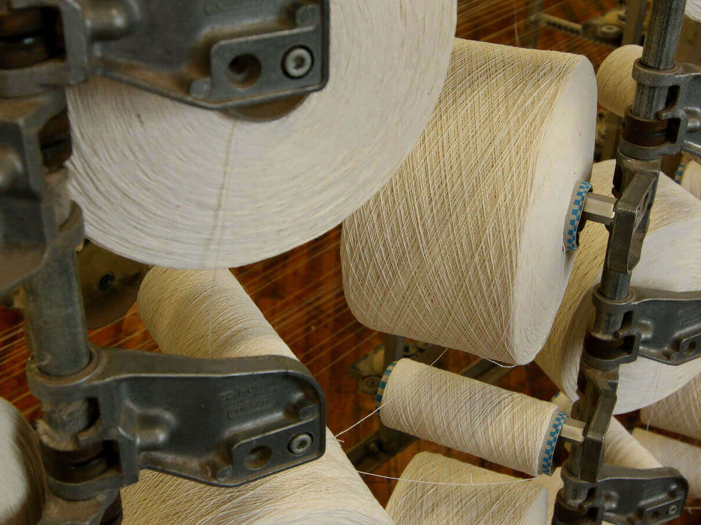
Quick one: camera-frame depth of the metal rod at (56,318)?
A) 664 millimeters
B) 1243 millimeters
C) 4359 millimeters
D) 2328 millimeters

A) 664 millimeters

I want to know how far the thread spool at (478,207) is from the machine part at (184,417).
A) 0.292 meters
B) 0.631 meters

A) 0.292 meters

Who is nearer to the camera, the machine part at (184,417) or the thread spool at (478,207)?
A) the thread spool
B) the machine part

B) the machine part

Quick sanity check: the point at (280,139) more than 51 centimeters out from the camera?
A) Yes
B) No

A) Yes

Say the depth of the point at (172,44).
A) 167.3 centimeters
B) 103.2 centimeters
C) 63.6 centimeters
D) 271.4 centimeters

C) 63.6 centimeters

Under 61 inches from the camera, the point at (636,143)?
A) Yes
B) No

A) Yes

